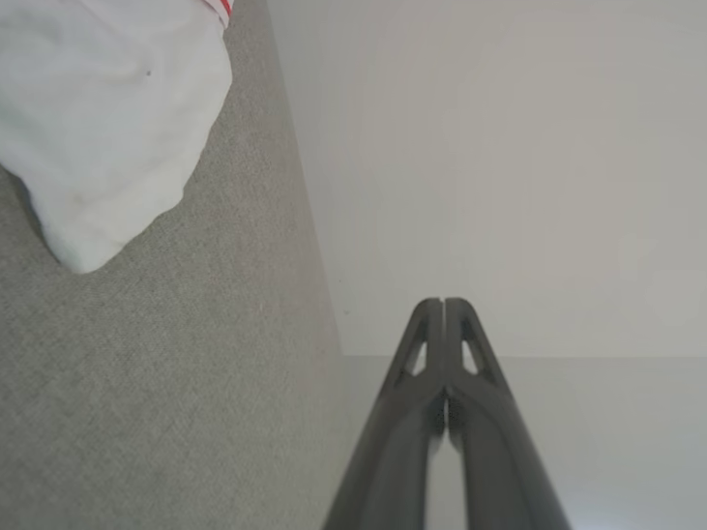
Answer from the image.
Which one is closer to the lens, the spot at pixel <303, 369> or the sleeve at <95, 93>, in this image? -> The sleeve at <95, 93>
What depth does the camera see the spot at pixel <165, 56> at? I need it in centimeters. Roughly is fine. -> 20 centimeters
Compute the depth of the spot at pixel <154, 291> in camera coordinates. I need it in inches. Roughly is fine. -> 9 inches
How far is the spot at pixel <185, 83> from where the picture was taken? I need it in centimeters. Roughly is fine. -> 21 centimeters
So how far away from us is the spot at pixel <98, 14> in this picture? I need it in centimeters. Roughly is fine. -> 17 centimeters
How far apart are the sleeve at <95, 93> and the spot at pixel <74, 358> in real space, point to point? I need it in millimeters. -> 90 millimeters
